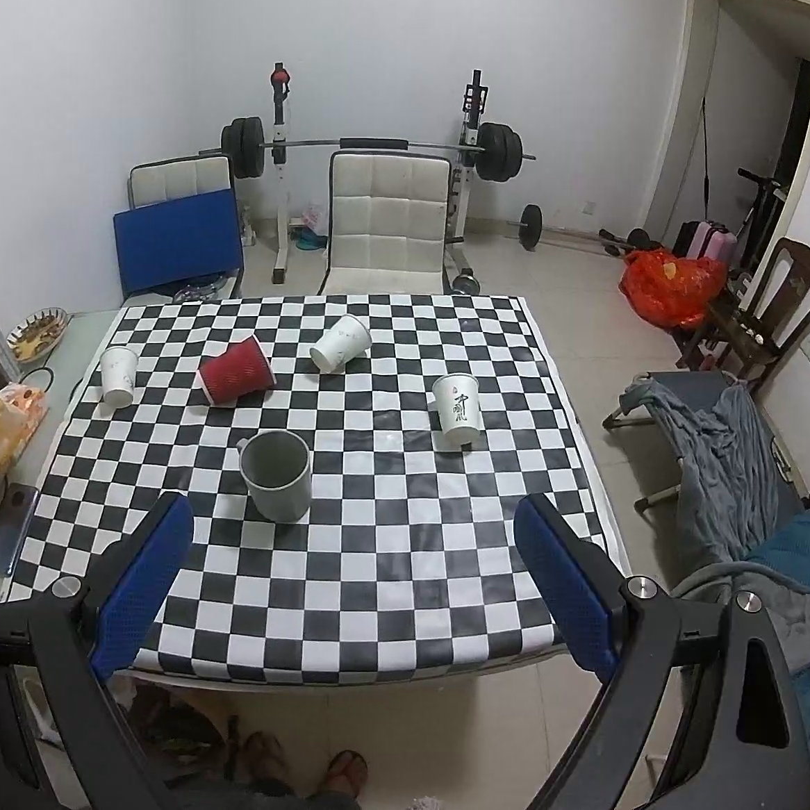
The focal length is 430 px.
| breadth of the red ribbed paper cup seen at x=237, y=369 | 4.2 in. |
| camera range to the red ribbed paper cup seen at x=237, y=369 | 25.1 in. |
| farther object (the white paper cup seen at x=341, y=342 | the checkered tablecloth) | The white paper cup. |
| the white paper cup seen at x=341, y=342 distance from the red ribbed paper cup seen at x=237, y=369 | 6.8 in. |
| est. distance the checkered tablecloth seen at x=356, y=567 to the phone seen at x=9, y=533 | 21.1 in. |
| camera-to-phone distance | 18.4 in. |
